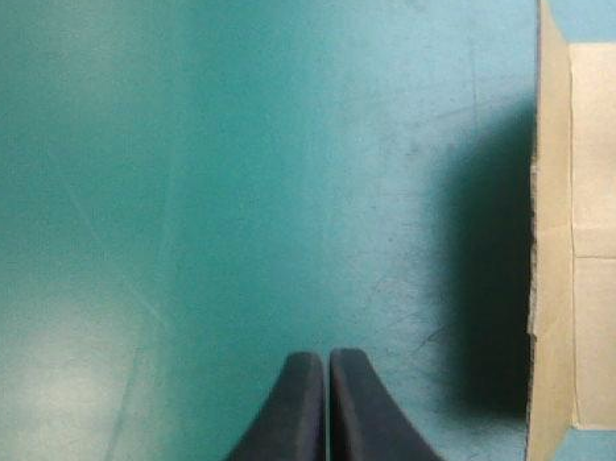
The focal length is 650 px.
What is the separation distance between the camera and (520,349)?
0.30 metres

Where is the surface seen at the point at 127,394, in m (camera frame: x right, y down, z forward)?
(-0.084, 0.076, 0.306)

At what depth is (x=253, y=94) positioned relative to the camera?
1.058 ft

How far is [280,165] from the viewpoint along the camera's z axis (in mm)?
318

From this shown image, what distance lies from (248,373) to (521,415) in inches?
5.01

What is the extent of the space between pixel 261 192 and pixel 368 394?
225 millimetres

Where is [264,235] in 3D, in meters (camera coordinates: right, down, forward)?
(-0.021, 0.002, 0.314)

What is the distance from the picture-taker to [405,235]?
12.26 inches

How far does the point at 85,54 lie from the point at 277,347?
17.3cm

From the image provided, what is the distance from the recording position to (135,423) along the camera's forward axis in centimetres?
30.4

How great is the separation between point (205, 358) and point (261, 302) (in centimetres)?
3.7

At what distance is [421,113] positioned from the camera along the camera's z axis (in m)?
0.32

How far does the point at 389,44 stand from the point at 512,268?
12.5 centimetres

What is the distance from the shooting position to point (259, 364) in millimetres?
306

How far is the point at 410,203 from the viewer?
313 millimetres

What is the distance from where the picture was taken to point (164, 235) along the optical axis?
315mm

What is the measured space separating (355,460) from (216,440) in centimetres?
23.6

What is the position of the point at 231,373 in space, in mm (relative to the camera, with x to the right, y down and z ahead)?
(-36, 67, 306)
